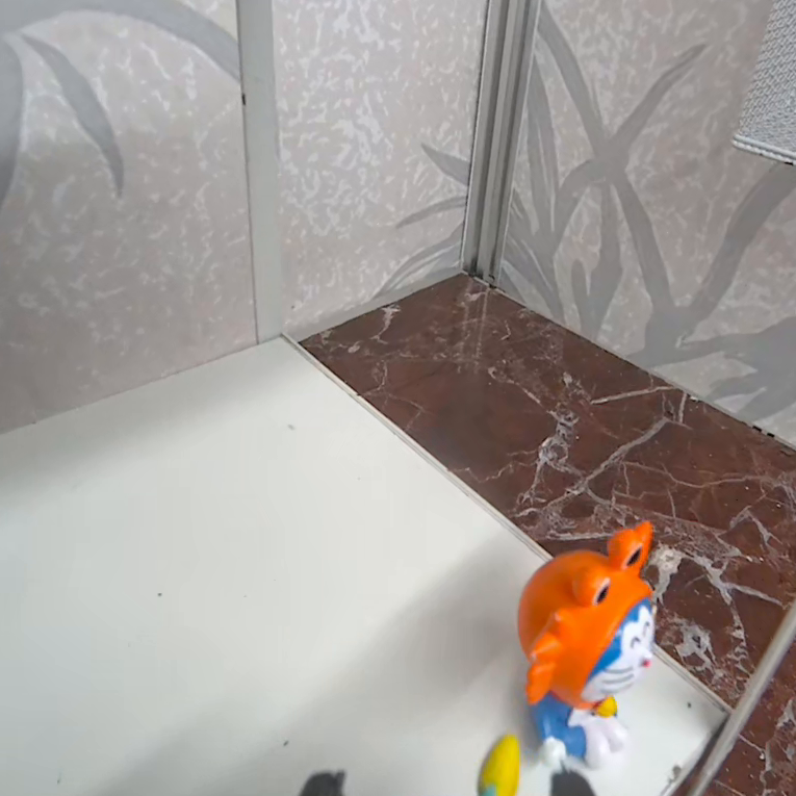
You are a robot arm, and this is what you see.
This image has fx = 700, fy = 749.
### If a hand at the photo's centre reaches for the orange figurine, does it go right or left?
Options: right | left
right

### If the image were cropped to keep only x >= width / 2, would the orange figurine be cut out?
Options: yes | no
no

